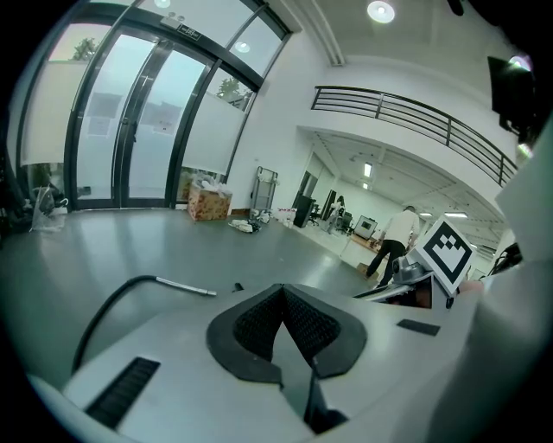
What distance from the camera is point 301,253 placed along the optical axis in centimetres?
208.0

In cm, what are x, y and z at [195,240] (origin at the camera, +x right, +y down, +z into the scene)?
(-97.6, 21.3, 138.4)

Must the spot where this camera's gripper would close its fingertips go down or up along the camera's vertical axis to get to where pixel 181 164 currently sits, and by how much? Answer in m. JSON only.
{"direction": "up", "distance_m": 0.918}

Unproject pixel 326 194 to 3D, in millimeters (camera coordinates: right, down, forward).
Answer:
(2395, -1449, 6306)

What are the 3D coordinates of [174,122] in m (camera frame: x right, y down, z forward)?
(-1.420, -1.379, 1.243)

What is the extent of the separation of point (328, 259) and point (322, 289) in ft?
3.146

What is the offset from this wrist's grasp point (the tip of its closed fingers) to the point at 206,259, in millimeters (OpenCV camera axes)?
(-747, 316, 1099)

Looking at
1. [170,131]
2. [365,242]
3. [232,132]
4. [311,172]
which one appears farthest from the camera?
[311,172]

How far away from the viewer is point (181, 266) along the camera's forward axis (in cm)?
98.0

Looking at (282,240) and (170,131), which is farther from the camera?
(282,240)

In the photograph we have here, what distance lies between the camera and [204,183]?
6.016ft

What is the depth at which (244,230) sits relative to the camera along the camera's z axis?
2073 mm

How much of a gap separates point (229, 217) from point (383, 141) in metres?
3.179

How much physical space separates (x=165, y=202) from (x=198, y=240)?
1.020 m

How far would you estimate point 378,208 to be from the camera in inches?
212.79

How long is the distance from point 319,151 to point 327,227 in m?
3.166

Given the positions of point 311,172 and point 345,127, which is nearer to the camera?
point 345,127

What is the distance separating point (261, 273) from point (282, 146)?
104.78 inches

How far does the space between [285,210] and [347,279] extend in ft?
8.297

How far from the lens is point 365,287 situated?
169.3 cm

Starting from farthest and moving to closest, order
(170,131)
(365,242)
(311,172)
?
(311,172) → (365,242) → (170,131)

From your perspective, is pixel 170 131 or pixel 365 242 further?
pixel 365 242

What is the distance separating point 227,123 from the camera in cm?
181.6

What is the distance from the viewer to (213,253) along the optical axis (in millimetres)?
1325

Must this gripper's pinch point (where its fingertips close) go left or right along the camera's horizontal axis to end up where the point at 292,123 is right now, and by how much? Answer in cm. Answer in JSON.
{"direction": "right", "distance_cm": 30.5}

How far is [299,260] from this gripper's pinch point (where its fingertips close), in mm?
1868

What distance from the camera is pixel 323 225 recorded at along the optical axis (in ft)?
18.647
